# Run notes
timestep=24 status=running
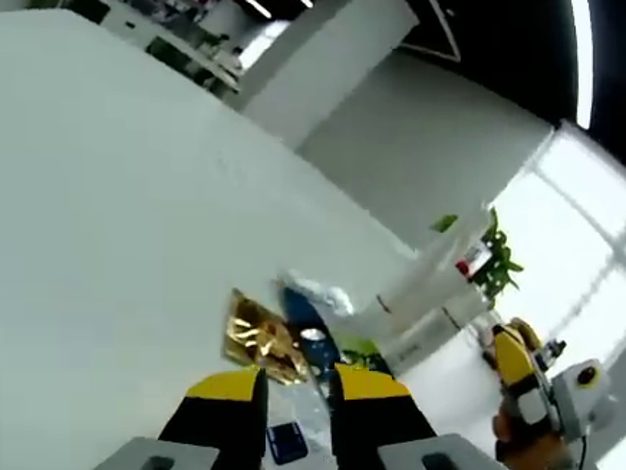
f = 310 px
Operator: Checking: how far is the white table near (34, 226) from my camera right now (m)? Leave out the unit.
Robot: 0.102
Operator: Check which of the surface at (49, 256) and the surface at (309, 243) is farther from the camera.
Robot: surface at (309, 243)
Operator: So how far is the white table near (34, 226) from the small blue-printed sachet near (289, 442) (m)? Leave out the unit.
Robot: 0.168
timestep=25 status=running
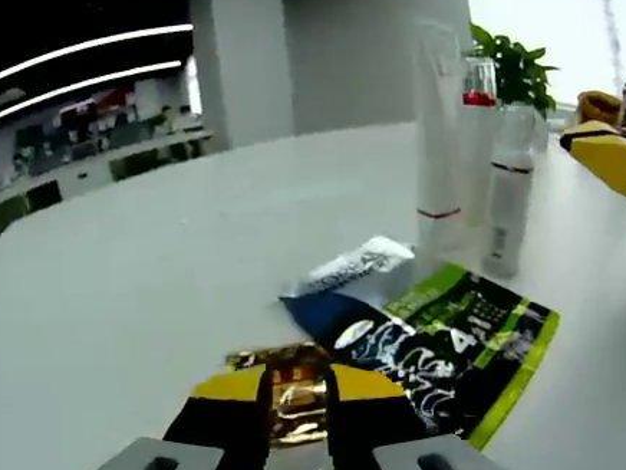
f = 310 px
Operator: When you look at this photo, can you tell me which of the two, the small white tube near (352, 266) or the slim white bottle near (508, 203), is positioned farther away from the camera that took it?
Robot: small white tube
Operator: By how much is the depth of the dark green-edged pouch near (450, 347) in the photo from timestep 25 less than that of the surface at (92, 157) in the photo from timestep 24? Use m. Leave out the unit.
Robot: 0.034
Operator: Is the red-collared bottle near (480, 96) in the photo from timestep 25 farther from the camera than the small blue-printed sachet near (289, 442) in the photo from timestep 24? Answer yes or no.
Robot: yes
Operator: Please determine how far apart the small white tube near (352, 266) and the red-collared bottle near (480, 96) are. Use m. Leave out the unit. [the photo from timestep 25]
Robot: 0.200
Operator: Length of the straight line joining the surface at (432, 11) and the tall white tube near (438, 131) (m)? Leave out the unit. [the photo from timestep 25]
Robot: 2.552
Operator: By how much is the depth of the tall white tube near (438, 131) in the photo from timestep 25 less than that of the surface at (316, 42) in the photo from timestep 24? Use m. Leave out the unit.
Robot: 2.118
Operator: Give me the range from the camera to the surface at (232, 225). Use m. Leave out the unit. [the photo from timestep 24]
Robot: 0.274
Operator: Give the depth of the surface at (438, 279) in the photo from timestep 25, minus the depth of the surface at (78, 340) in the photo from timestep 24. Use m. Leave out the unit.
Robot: 0.106
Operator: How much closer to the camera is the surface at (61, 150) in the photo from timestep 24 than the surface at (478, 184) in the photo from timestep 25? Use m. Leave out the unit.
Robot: 0.107
